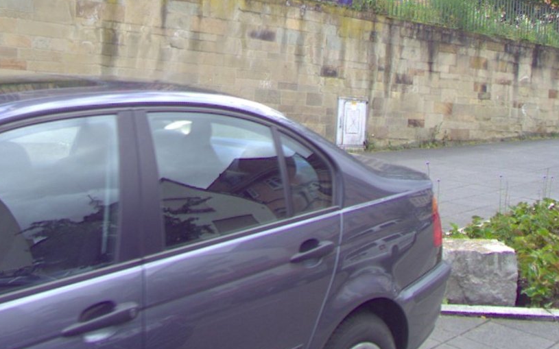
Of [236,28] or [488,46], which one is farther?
[488,46]

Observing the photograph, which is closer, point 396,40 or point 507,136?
point 396,40

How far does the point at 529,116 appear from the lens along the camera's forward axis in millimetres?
16615

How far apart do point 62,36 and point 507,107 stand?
1074 centimetres

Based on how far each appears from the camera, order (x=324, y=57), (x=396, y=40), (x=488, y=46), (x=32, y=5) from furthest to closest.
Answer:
(x=488, y=46) → (x=396, y=40) → (x=324, y=57) → (x=32, y=5)

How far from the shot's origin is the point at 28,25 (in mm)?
8157

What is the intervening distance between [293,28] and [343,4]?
1429mm

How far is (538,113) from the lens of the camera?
16859mm

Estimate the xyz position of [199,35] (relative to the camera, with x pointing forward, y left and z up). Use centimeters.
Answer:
(1008, 121, 200)

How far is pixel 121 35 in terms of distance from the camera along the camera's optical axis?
30.0ft

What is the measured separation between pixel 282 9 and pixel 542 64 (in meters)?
8.24

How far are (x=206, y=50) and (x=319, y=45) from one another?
8.00 ft

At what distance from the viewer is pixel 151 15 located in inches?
371

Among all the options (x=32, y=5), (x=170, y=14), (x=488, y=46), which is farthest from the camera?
(x=488, y=46)

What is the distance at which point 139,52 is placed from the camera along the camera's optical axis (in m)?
9.36

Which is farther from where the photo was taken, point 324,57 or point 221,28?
point 324,57

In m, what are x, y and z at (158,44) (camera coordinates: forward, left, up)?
(9.56, 1.74, 1.79)

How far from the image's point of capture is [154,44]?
31.2 feet

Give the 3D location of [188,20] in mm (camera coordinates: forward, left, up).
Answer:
(9864, 1339, 2178)

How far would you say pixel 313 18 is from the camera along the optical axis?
11.6 metres

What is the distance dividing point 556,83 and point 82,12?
496 inches

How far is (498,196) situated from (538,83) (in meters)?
8.91

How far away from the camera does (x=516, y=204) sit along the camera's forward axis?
8442 millimetres
